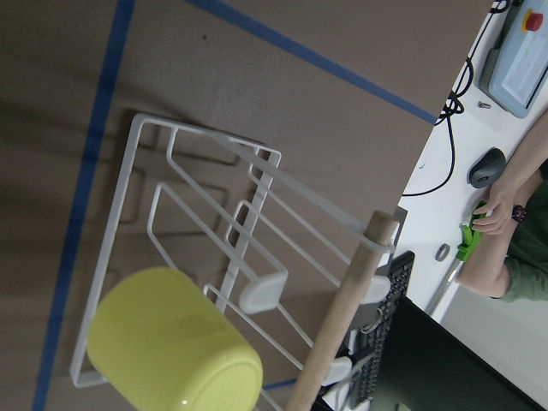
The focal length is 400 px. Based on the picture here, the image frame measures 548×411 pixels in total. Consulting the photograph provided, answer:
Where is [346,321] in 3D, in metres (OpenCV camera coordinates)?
(0.038, 0.063, 0.211)

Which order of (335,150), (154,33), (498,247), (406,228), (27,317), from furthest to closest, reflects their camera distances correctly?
(498,247) → (406,228) → (335,150) → (27,317) → (154,33)

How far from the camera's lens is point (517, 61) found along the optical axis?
72.1 centimetres

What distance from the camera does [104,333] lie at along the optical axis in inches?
8.31

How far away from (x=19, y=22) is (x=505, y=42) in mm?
728

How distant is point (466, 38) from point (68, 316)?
50.6 centimetres

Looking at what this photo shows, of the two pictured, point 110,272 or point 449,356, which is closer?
point 110,272

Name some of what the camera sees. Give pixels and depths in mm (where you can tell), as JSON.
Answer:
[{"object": "bright yellow IKEA cup", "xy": [172, 347], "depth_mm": 191}, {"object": "white wire rack", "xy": [214, 214]}]

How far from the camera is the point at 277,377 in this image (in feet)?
1.77

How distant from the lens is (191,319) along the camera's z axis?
20.3cm

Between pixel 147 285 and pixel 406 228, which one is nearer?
pixel 147 285

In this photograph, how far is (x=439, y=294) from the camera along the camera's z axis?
106.7 centimetres

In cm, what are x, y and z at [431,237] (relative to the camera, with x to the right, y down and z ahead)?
(35.4, 7.5, 89.3)

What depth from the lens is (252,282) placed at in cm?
18.1

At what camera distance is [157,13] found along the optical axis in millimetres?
254

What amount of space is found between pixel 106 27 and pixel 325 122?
21.4cm

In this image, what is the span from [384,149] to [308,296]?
0.20 metres

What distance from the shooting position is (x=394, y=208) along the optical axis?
0.54 meters
